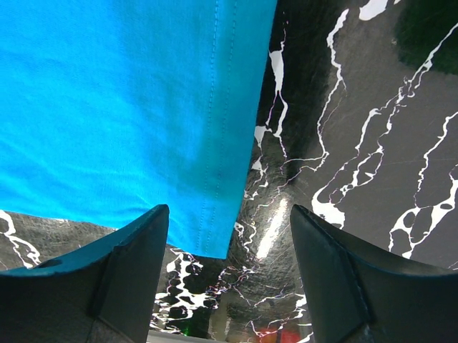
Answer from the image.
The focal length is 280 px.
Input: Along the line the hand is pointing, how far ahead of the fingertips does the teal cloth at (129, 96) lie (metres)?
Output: Estimated 0.026 m.
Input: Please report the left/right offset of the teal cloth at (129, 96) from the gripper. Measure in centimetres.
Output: Looks like 4.4 cm left.
